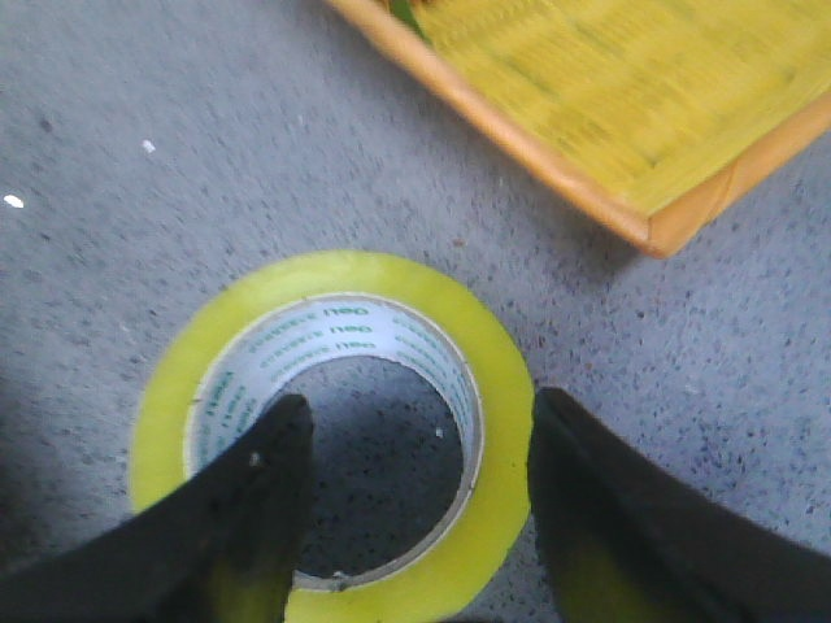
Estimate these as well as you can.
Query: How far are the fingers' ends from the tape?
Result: around 8.8 cm
